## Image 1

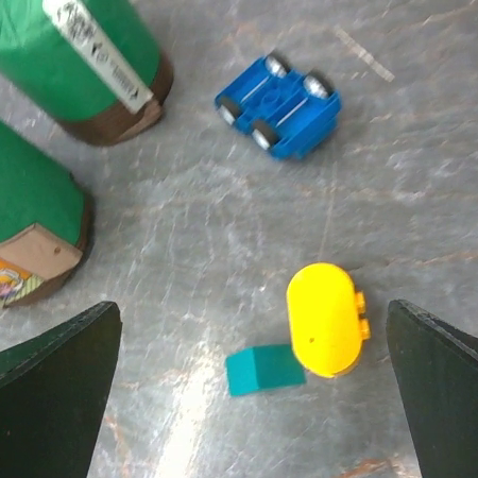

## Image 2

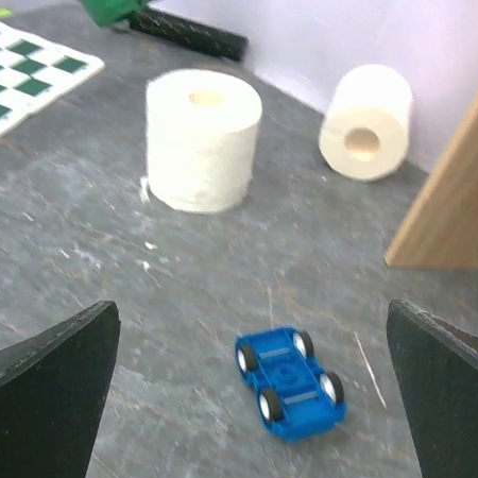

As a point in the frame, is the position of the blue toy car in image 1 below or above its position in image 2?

above

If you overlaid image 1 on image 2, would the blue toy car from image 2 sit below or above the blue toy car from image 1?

below

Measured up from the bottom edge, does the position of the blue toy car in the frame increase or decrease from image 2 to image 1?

increase

